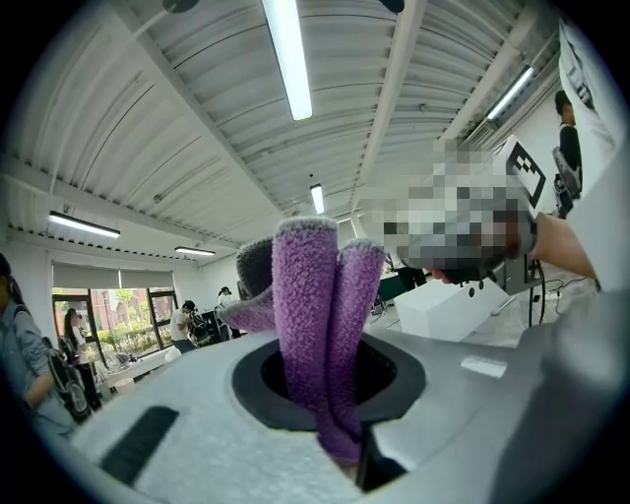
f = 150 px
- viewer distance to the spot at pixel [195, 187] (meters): 1.701
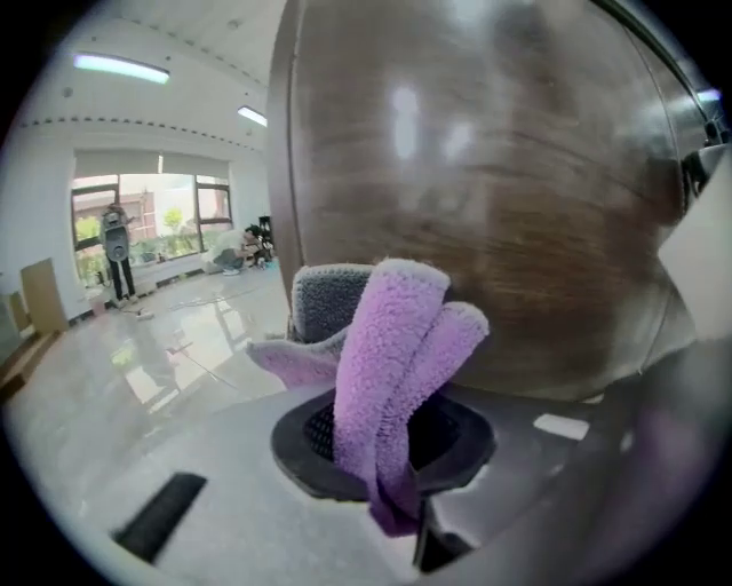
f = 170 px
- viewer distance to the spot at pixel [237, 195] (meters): 3.315
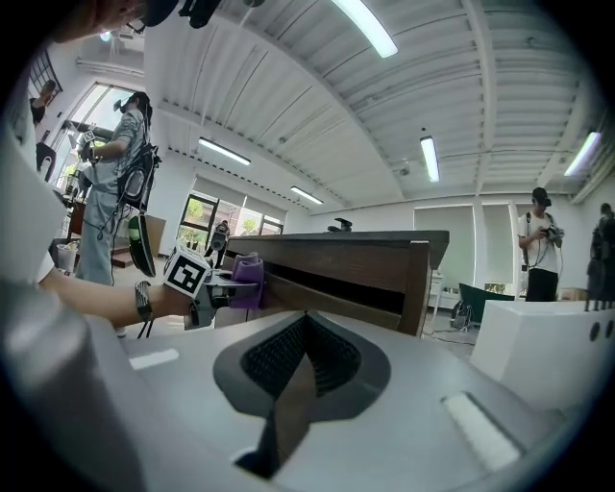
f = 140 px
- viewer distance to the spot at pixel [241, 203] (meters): 4.519
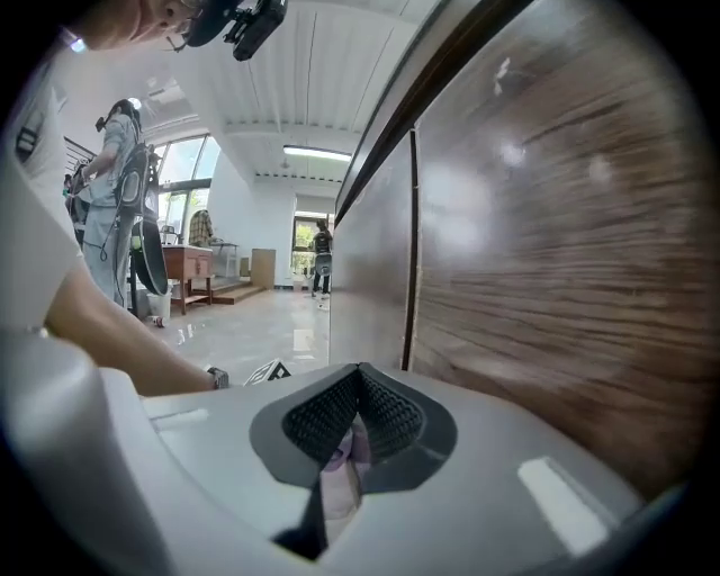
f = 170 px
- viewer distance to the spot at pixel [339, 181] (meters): 4.152
